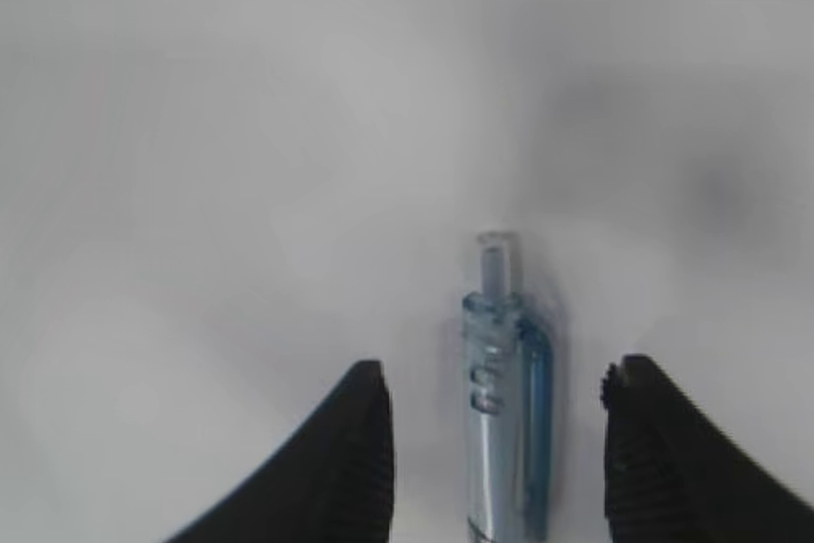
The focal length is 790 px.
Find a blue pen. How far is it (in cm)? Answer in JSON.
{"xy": [508, 354], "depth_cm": 13.4}
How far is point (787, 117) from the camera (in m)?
0.13
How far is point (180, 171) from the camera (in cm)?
14.2
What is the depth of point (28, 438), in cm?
15.7
